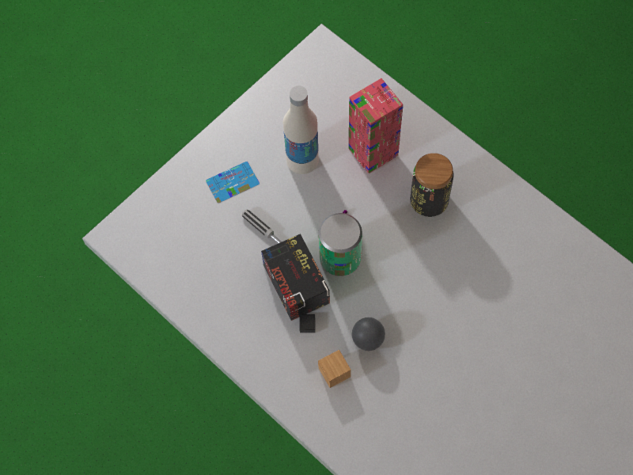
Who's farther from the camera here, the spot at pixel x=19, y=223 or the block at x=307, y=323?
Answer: spot at pixel x=19, y=223
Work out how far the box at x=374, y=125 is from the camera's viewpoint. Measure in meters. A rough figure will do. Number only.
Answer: 1.9
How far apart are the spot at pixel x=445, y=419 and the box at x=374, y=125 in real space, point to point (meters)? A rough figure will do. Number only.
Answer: 0.5
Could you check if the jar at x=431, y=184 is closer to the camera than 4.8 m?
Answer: yes
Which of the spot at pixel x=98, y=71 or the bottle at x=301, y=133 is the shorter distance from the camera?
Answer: bottle at x=301, y=133
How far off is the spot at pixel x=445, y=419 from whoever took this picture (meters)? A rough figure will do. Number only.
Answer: 1.9
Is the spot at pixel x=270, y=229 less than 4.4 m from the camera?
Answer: yes
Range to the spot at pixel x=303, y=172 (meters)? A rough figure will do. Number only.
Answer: 2.1
